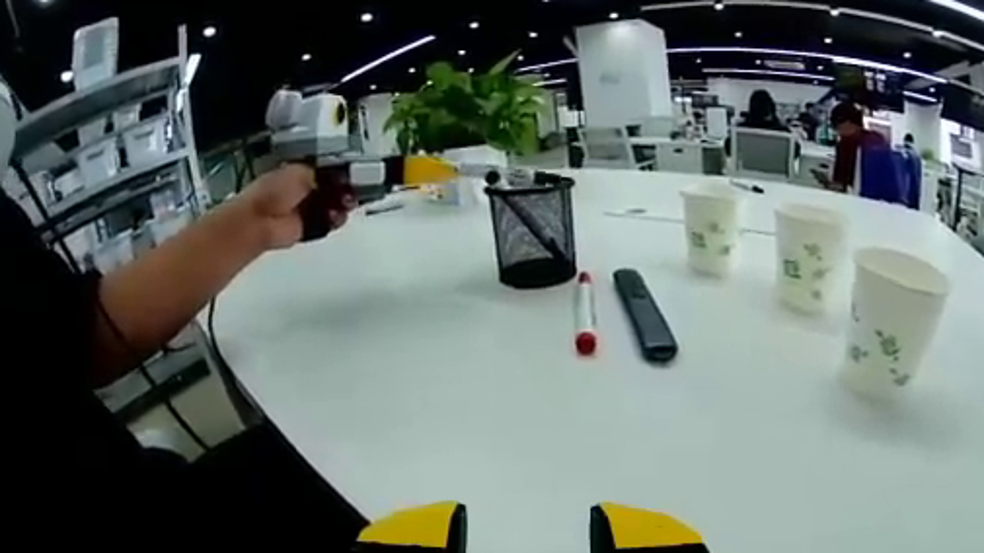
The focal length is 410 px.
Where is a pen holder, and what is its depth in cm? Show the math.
Location: (532, 217)
Opposite edges: (530, 188), (545, 286)
Apparent size = sqrt((545 - 530)^2 + (286 - 188)^2) = 99 px
Real size: about 9.5 cm
Depth = focal length * real size / apparent size = 410 * 9.5 / 99 = 39.3 cm
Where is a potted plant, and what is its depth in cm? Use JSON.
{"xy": [464, 110], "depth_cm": 75.9}
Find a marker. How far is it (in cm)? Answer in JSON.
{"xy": [585, 302], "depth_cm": 33.1}
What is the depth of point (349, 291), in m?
0.458
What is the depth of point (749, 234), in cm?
49.8
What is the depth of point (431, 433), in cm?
22.3
